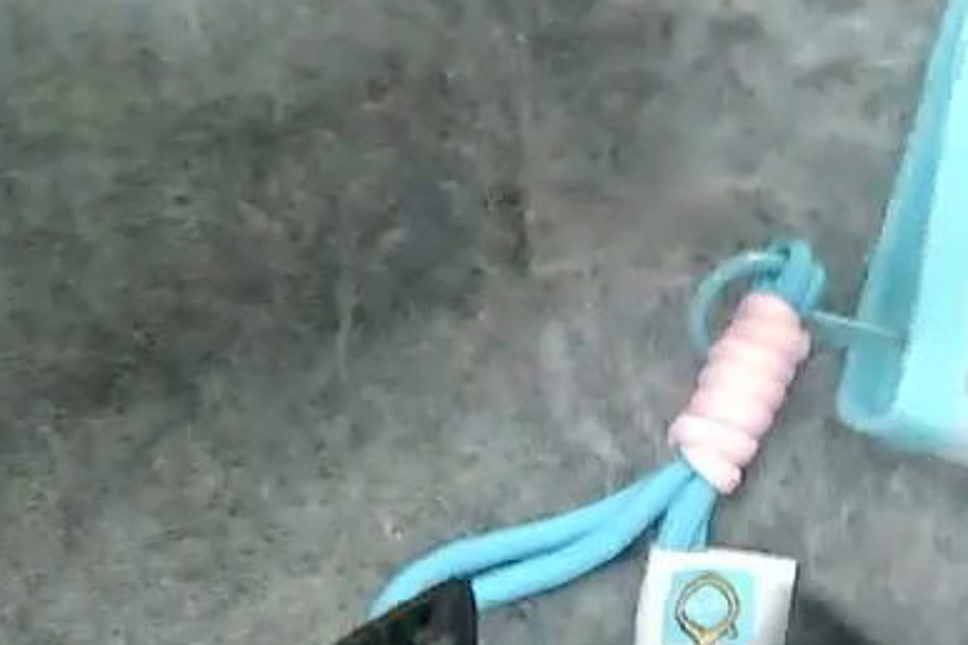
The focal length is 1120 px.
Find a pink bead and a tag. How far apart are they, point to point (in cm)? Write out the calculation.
Pink bead: at (746, 393), depth ~ 20.7 cm
Tag: at (711, 636), depth ~ 20.8 cm
Gap in the image plane ~ 4.5 cm
Depth gap = 20.8 - 20.7 = 0.1 cm
Distance = sqrt(gap in the image plane**2 + depth gap**2) = sqrt(4.5**2 + 0.1**2) = 4.5 cm
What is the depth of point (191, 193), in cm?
19.5
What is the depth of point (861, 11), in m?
0.221
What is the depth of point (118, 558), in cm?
19.2
